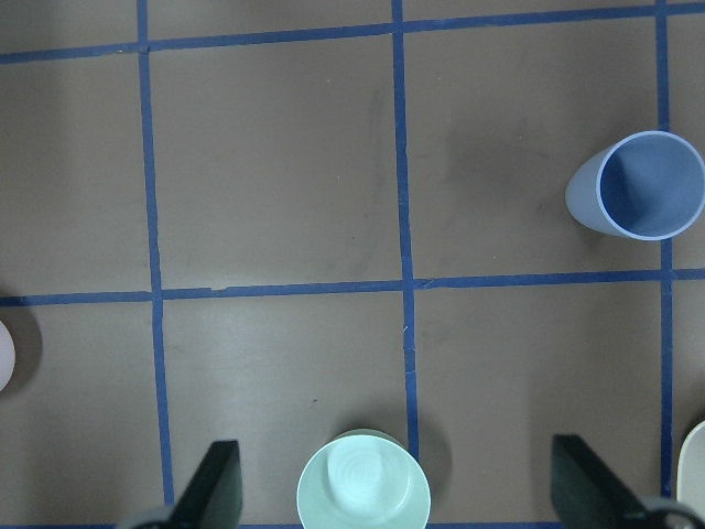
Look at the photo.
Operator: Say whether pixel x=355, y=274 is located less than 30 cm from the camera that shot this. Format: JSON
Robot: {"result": false}
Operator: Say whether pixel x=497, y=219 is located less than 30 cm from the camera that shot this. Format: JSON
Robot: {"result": false}
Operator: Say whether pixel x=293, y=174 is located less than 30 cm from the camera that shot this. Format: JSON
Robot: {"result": false}
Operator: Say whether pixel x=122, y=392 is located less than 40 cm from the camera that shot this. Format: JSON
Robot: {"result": false}
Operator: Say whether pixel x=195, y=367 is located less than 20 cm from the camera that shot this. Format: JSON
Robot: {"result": false}
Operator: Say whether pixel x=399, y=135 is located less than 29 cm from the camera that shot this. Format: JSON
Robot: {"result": false}
